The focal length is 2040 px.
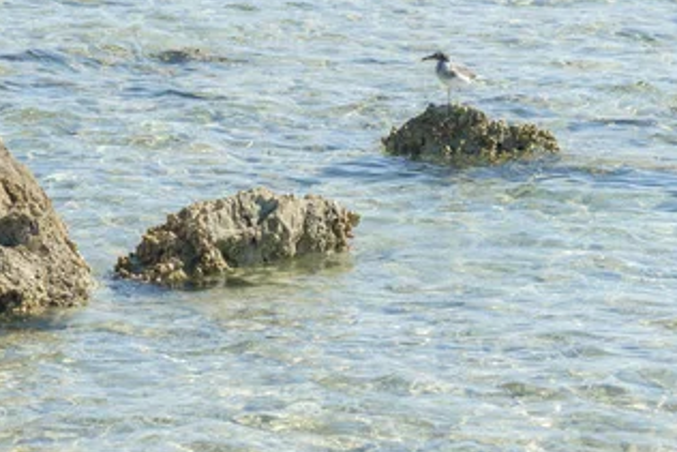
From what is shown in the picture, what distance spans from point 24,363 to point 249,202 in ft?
7.72

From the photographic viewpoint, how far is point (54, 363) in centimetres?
1065

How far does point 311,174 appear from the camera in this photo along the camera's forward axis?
47.9ft

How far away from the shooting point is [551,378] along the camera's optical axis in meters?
10.8

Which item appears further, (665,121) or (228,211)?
(665,121)

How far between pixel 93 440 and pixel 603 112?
25.7ft

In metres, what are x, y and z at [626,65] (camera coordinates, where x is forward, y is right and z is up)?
(17.96, 2.51, 1.40)

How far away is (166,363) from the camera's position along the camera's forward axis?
10792 mm

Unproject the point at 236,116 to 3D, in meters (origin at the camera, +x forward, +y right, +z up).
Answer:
(15.95, -0.80, 0.86)

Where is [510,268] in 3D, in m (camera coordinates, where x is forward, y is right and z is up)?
(12.75, 1.07, -0.27)

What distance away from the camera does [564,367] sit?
10.9 m

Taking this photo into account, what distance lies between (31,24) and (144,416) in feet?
30.0

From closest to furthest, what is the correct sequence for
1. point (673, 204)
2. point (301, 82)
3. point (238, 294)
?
point (238, 294), point (673, 204), point (301, 82)

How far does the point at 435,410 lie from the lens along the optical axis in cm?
1025

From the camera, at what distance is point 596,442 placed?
389 inches

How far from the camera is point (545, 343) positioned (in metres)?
11.3

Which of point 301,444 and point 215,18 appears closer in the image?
point 301,444

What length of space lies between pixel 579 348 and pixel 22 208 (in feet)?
10.7

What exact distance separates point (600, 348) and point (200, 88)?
6227 millimetres

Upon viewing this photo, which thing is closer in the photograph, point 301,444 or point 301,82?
point 301,444

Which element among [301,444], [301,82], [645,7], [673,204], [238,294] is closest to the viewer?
[301,444]

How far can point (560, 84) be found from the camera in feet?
56.6

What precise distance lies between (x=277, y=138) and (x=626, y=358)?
502 centimetres
